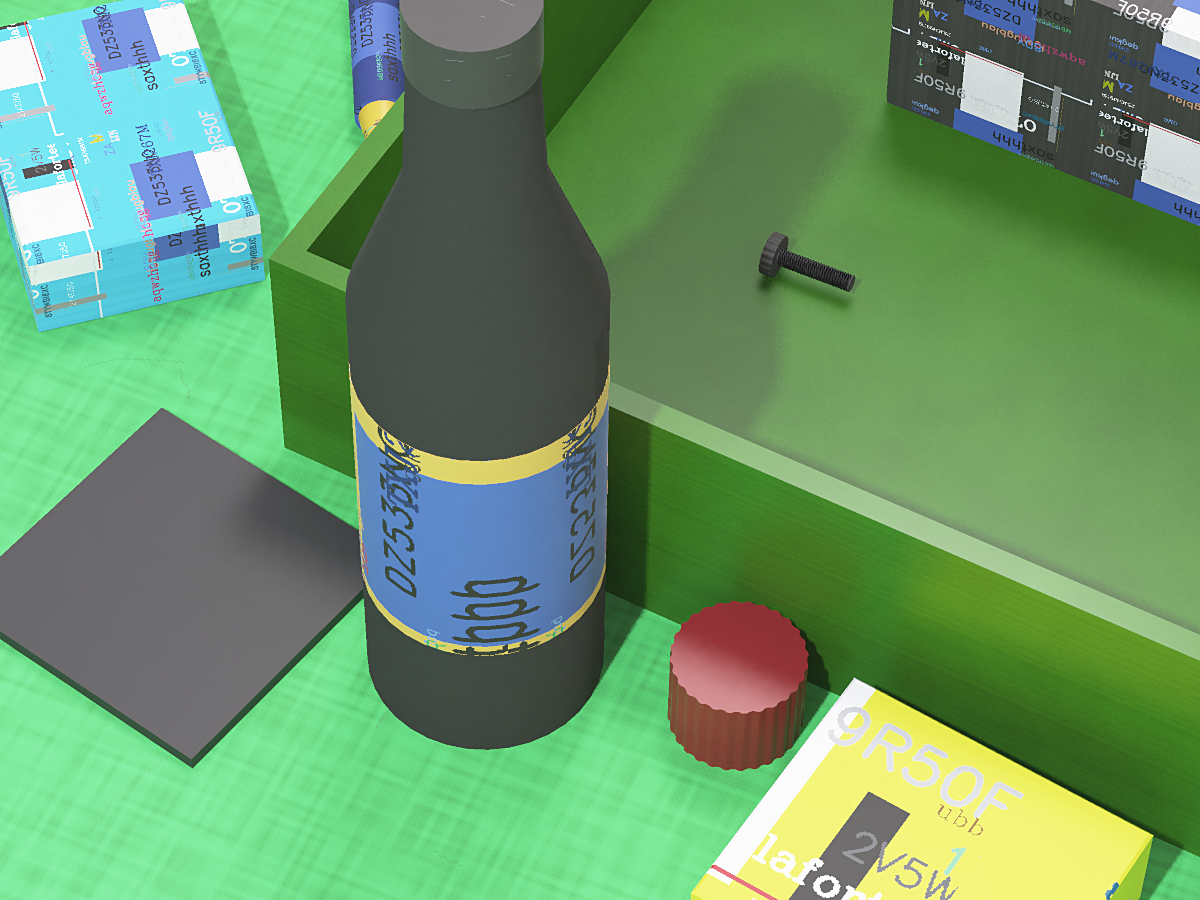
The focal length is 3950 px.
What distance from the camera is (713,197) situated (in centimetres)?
109.6

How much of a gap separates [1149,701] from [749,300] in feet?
0.64

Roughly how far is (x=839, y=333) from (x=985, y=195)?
66mm

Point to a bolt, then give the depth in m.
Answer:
[799,264], 1.071 m

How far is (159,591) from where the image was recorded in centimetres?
100.8

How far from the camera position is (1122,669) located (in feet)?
3.04

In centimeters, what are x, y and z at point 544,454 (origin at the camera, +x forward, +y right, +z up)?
(89.8, -1.3, -0.1)

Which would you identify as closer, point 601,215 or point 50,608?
point 50,608

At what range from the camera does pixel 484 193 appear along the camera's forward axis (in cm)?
84.6

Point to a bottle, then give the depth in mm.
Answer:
[480,398], 876 mm

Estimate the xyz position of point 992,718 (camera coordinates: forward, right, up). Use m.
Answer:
(0.968, 0.096, -0.066)

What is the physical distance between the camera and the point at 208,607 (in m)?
1.00

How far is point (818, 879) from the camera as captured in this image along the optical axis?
926 mm

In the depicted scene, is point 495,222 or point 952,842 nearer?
point 495,222

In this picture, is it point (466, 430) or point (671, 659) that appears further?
point (671, 659)

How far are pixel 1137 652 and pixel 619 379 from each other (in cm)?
19.2

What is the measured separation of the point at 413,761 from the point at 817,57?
10.42 inches

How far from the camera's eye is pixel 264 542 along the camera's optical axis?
101.8 cm

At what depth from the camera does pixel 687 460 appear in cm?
95.6
